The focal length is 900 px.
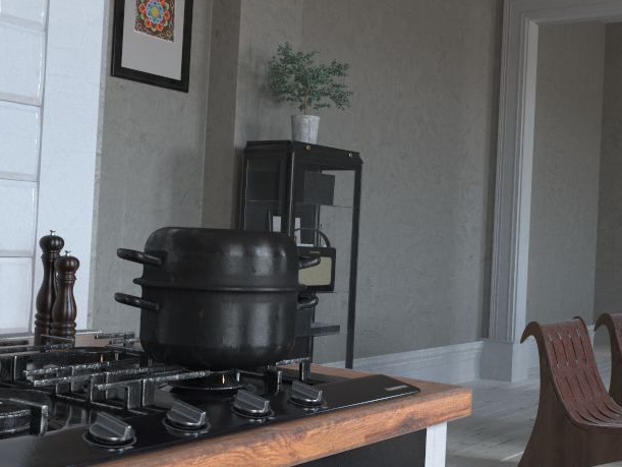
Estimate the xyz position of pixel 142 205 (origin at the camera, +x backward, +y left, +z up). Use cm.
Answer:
(-426, 77, 13)

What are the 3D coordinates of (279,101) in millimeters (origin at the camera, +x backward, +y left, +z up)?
(-4505, 154, 657)

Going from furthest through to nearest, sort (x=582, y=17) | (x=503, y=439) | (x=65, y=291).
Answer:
(x=582, y=17) → (x=503, y=439) → (x=65, y=291)

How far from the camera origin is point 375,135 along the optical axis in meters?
5.70

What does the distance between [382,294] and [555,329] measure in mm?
2066

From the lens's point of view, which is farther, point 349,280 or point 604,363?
point 604,363

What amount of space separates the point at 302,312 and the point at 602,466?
5.25ft

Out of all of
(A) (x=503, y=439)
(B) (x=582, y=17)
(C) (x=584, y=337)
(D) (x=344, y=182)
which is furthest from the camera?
(B) (x=582, y=17)

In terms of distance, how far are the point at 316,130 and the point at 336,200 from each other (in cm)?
35

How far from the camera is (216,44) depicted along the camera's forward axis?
453 centimetres

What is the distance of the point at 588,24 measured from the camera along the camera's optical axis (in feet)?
27.6

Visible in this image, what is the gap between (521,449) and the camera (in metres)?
4.51

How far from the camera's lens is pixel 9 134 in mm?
1430

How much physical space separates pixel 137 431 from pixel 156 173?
143 inches

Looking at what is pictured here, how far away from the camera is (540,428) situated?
12.2 ft

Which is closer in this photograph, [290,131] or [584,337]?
[584,337]

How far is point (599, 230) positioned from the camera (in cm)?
874

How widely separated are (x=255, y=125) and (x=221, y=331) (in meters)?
3.66

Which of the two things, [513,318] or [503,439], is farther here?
[513,318]

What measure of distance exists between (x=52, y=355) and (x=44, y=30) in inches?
25.4

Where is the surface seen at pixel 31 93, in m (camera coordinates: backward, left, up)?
(-1.45, 0.43, 0.22)

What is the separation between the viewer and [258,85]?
4542 mm

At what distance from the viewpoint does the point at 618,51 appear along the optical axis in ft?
28.4
